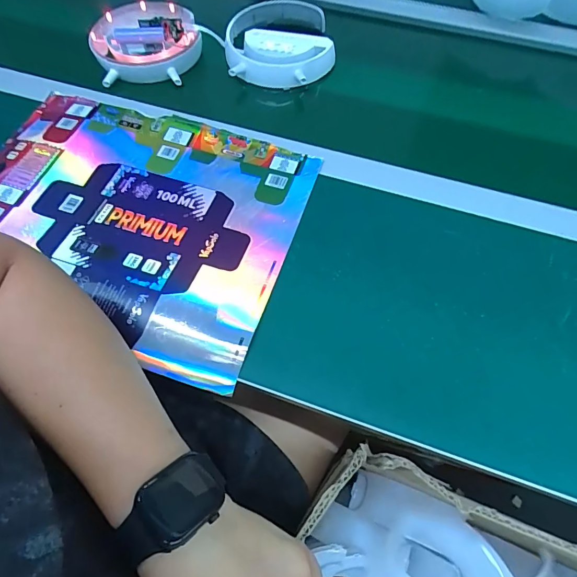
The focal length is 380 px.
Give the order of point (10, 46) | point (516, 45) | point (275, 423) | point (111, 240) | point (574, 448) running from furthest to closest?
point (10, 46) → point (516, 45) → point (275, 423) → point (111, 240) → point (574, 448)

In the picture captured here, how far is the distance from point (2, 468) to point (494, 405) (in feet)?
1.142

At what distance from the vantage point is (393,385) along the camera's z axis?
13.00 inches

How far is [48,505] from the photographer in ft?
0.637

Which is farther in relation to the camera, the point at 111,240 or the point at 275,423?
the point at 275,423

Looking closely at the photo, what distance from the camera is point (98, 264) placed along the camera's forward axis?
1.251 ft

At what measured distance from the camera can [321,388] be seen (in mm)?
328

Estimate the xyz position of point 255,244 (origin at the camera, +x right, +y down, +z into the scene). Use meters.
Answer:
(-0.034, -0.046, 0.394)

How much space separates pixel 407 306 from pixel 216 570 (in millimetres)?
255

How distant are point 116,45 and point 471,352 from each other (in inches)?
24.76

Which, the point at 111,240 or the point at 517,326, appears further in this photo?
the point at 111,240

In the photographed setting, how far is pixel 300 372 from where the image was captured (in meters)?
0.335

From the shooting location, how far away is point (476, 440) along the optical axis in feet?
1.041

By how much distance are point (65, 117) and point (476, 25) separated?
59.8 cm

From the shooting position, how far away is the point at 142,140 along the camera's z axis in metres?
0.468

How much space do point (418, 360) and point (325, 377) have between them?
8.4cm

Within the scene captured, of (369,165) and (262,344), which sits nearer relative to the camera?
(262,344)

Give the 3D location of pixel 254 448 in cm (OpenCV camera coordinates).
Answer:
(-3.8, 17.8, 42.8)

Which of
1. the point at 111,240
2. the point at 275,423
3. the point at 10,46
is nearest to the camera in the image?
the point at 111,240

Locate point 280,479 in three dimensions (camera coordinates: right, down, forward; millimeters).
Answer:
(-9, 210, 425)

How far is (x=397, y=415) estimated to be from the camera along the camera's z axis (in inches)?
12.61

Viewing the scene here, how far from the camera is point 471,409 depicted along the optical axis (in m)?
0.327

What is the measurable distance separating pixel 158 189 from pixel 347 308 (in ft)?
0.817
